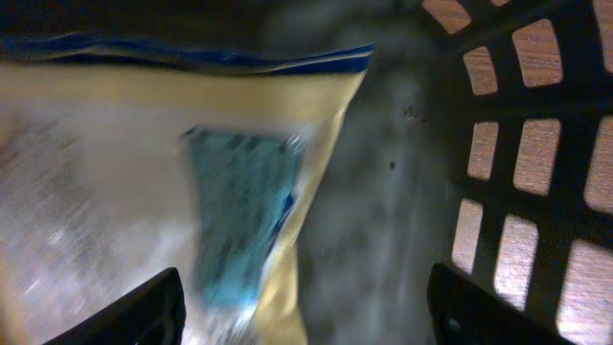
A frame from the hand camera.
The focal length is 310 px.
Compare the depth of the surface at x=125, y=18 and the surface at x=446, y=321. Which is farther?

the surface at x=125, y=18

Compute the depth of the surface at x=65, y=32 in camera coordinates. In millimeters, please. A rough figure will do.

124 mm

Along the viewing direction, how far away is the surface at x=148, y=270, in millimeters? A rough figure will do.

136 mm

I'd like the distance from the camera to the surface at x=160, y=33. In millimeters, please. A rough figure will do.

126 mm

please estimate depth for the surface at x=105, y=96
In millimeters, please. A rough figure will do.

127 mm

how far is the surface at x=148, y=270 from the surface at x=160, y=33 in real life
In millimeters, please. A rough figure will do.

101 mm

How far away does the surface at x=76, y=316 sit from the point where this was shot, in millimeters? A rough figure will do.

138 mm

